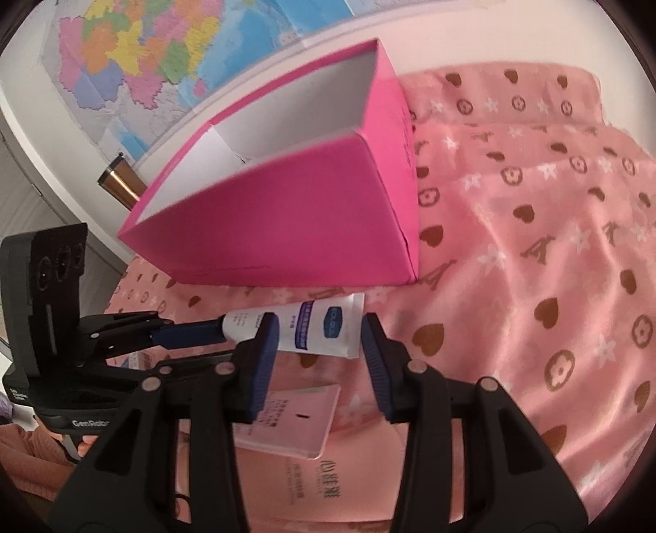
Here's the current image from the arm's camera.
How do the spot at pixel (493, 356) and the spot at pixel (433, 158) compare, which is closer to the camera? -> the spot at pixel (493, 356)
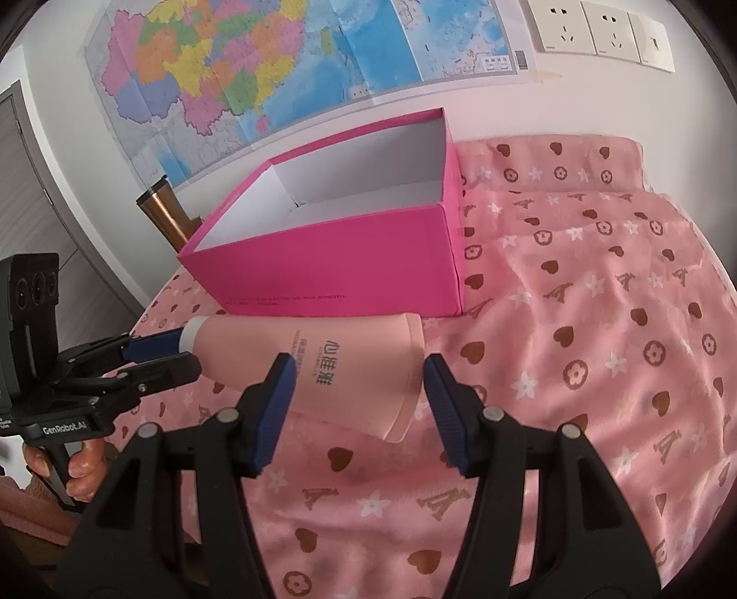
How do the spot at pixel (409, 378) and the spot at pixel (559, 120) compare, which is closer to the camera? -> the spot at pixel (409, 378)
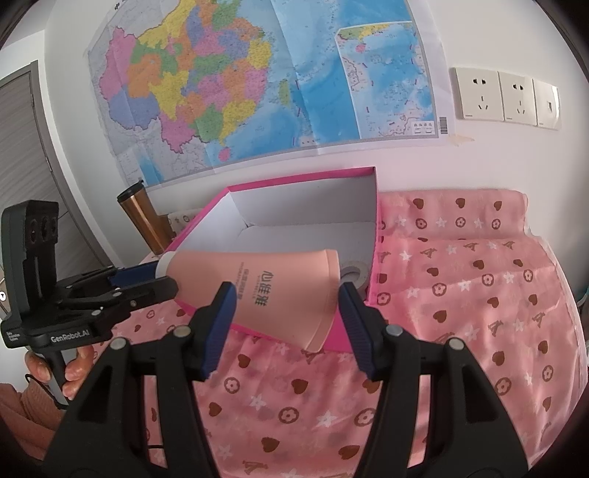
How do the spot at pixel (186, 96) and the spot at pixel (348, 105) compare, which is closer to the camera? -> the spot at pixel (348, 105)
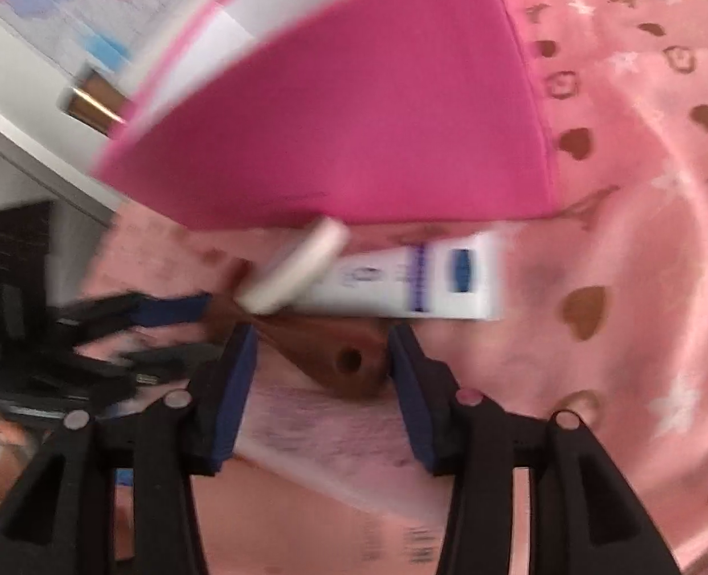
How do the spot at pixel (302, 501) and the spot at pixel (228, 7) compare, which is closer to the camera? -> the spot at pixel (302, 501)
